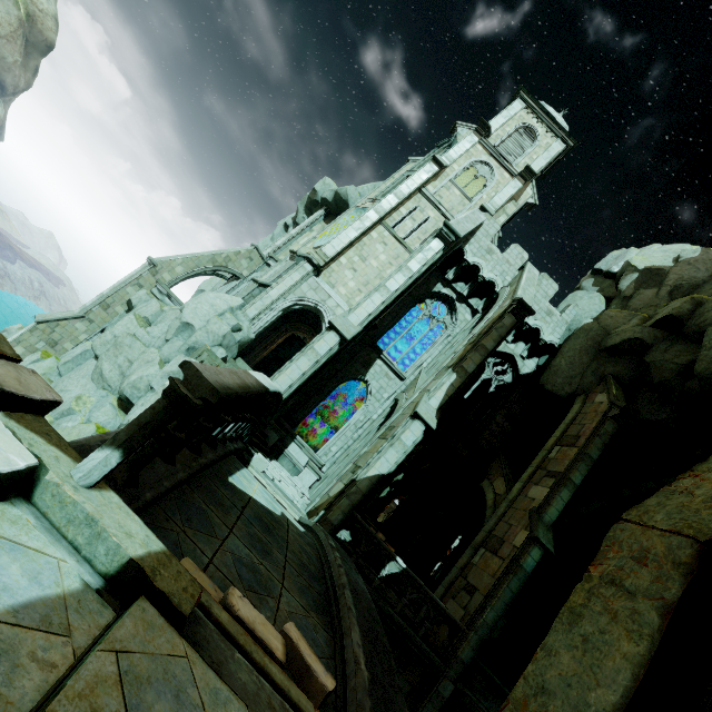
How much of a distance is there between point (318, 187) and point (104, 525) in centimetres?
2992

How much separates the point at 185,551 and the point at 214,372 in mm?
1840

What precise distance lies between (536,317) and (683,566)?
1893 centimetres

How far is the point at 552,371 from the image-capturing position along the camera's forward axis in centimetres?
1816

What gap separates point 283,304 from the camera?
18.0 m

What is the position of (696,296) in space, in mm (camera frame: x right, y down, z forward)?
(15310, -2672, 15984)

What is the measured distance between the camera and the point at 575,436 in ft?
48.5

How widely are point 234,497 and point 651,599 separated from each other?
16.0ft

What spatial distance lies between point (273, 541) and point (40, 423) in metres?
3.74

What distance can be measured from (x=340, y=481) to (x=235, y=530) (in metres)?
8.72

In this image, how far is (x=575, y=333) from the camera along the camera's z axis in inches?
736

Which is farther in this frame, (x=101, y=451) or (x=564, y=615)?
(x=564, y=615)

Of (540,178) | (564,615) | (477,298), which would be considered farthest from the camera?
(540,178)

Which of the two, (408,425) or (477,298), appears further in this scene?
(477,298)

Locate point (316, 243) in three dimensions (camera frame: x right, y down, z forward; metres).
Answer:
(-2.21, -6.33, 19.95)

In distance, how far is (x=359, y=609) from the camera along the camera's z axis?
4.88 metres

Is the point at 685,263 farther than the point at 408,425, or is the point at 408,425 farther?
the point at 685,263

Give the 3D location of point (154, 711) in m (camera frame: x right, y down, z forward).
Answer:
(-0.86, 1.51, 1.51)

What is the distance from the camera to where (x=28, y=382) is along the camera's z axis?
8.55 ft

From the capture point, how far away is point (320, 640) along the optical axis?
161 inches

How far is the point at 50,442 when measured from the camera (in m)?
2.37

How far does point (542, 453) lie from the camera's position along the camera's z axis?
15.5 meters

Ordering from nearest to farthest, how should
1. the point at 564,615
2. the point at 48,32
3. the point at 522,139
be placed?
the point at 564,615, the point at 522,139, the point at 48,32
